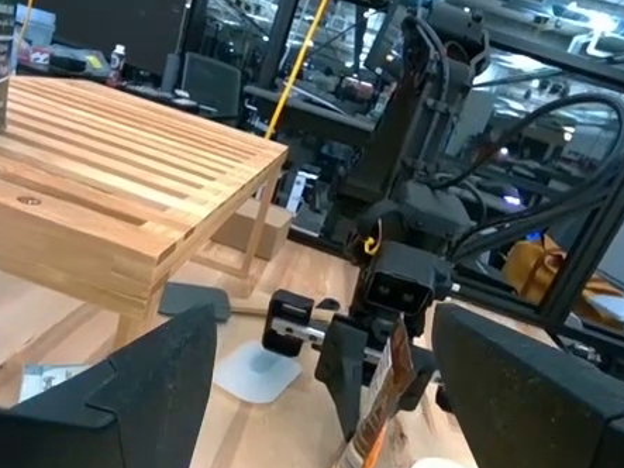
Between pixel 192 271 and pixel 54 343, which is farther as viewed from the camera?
pixel 192 271

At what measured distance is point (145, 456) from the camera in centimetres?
6.4

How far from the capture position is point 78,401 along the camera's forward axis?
58 mm

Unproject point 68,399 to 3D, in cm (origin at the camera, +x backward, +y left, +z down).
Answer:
(-5.8, 3.3, 2.2)

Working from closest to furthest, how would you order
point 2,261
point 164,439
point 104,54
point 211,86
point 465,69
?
point 164,439 → point 2,261 → point 465,69 → point 104,54 → point 211,86

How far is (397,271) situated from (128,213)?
22.1cm

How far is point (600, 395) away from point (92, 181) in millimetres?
202

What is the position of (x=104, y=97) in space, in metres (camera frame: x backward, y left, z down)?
(-0.441, 0.207, -0.136)

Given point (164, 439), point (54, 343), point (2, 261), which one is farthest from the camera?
point (54, 343)

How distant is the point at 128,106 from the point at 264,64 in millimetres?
833

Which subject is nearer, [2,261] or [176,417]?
[176,417]

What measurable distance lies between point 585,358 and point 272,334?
0.58 m

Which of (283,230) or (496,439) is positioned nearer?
(496,439)

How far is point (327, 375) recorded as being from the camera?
1.163ft

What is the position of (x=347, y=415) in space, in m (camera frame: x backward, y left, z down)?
(-0.312, -0.024, 0.124)

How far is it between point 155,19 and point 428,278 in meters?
2.91

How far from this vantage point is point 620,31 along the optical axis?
3.47m

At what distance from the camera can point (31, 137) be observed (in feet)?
0.76

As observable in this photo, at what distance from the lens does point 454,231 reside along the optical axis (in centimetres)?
38.5

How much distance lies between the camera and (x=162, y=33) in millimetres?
2743

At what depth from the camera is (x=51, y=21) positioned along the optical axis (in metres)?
2.22

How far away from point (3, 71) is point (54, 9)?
287.0 centimetres

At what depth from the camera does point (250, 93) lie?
1.19 m
